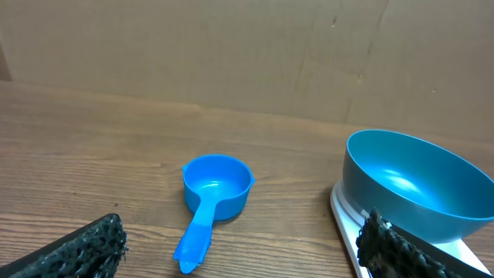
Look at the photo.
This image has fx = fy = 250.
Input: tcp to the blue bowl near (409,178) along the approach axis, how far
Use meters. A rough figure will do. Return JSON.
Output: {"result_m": 0.23}
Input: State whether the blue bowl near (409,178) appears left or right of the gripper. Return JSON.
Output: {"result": "right"}
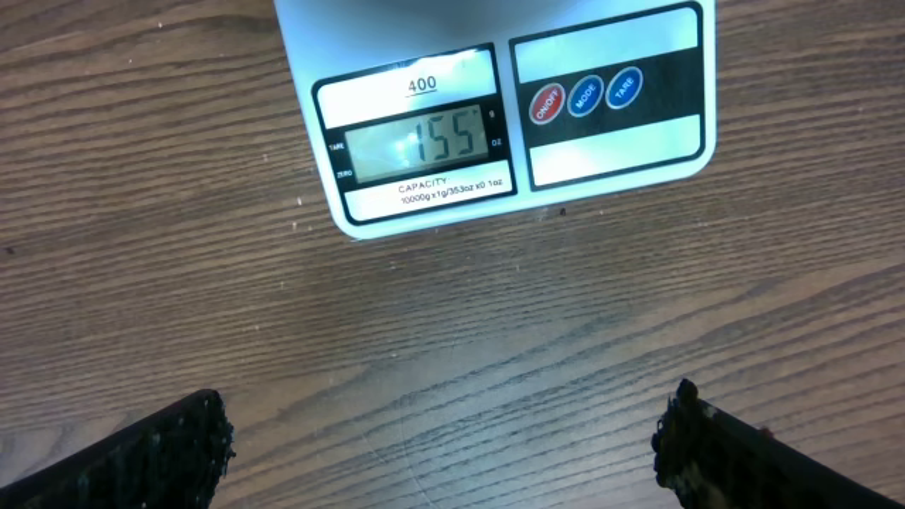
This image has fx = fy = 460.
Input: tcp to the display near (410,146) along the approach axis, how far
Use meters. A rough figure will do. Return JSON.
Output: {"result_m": 0.10}
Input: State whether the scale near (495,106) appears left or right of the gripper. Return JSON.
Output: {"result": "right"}
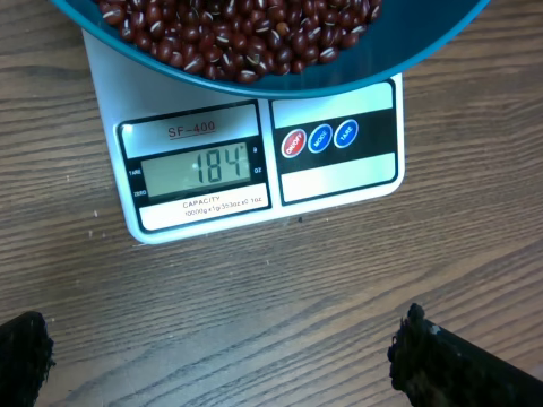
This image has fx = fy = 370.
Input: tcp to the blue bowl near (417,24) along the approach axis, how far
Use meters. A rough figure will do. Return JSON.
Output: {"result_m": 0.06}
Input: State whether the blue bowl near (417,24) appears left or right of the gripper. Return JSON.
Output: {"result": "right"}
